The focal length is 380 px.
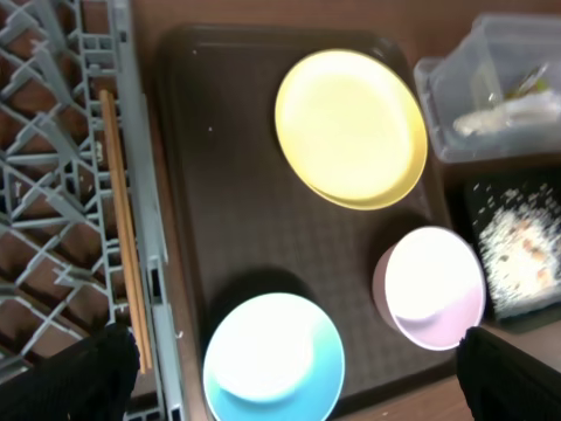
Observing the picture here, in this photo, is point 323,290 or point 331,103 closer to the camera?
point 323,290

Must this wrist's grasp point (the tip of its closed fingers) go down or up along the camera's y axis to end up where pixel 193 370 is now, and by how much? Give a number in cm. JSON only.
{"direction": "down", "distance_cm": 10.3}

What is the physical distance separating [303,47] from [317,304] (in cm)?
28.7

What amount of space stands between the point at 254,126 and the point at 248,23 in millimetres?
124

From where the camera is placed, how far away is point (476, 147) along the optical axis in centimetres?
47.9

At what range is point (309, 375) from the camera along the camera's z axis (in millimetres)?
346

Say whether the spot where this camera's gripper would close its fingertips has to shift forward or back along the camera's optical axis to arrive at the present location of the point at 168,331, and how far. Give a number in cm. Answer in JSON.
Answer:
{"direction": "forward", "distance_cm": 15.2}

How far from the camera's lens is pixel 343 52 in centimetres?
42.9

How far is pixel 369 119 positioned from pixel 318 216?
0.136 metres

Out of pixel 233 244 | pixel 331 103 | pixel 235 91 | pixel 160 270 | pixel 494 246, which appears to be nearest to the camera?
pixel 160 270

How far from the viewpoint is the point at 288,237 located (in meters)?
0.384

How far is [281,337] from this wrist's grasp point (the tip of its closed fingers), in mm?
268

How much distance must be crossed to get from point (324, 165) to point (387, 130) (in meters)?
0.097

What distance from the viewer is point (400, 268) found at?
0.410 meters

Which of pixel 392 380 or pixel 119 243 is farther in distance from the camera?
pixel 392 380

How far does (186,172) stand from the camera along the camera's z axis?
0.366 metres

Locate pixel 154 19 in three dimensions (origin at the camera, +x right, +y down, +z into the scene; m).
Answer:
(-0.128, -0.196, 0.393)

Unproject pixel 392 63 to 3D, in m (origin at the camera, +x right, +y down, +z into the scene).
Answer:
(0.140, -0.184, 0.468)

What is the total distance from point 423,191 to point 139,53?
0.341 m

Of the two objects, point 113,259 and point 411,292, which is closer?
point 113,259

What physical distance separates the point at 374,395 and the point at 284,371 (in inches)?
3.99

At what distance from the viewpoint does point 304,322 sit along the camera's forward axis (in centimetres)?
33.8

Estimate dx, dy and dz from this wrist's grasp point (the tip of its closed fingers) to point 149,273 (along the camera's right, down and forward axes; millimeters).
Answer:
(-91, 8, 161)

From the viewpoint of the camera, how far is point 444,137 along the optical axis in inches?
18.45

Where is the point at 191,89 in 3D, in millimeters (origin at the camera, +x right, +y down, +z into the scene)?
(-89, -122, 386)

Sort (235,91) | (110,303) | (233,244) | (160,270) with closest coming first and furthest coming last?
1. (160,270)
2. (110,303)
3. (233,244)
4. (235,91)

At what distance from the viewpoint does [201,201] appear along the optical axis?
0.365m
